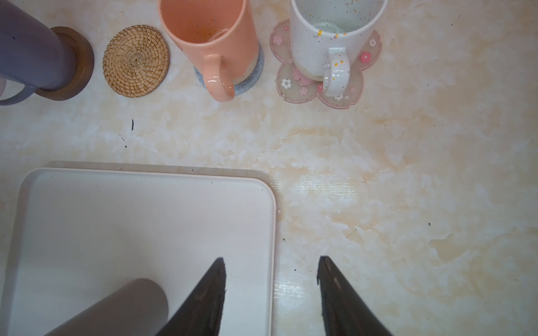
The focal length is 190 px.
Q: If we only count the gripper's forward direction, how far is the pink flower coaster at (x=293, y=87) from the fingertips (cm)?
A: 22.1
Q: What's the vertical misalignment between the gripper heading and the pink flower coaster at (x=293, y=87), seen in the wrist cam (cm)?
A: 5.4 up
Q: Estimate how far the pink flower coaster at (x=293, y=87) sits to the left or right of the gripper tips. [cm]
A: 3.5 to the right
